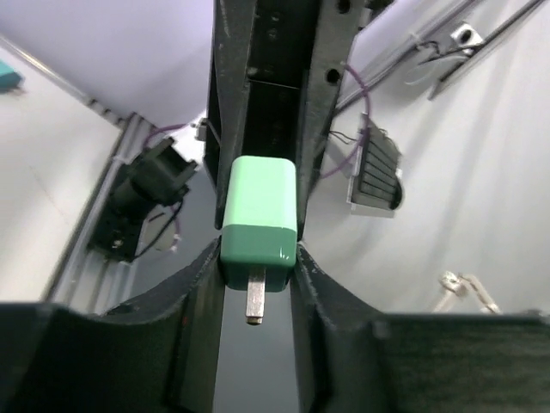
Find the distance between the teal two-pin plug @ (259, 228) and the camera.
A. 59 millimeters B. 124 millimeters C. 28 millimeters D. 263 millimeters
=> B
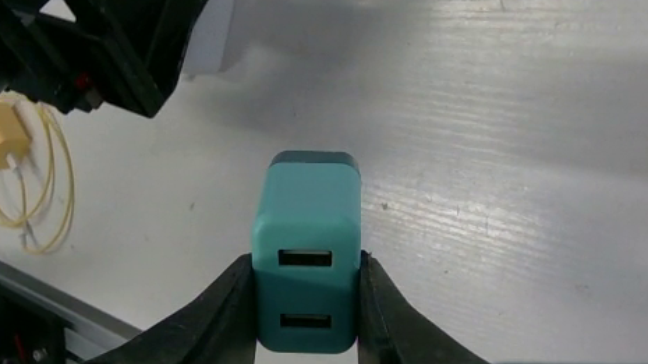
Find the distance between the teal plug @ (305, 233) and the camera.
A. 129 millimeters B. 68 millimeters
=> A
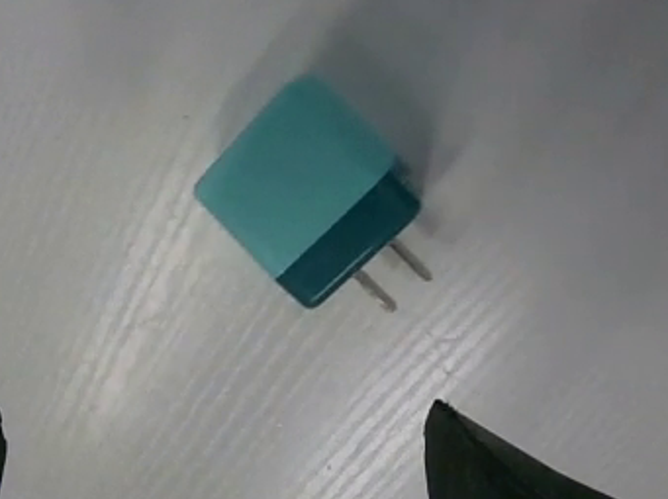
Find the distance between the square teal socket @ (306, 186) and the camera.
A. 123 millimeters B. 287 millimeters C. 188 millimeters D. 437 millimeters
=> C
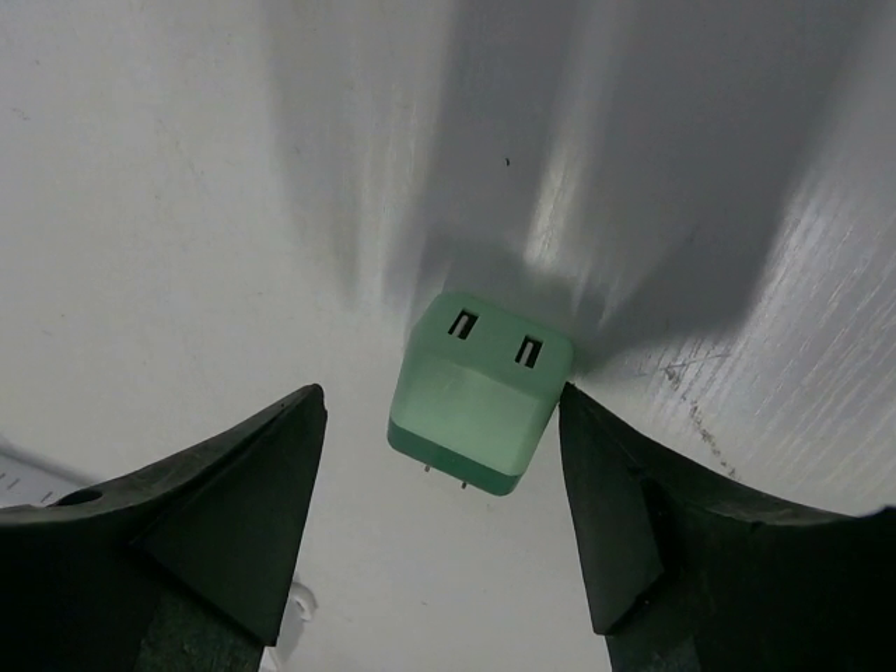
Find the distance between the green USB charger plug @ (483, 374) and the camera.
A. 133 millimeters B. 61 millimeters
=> A
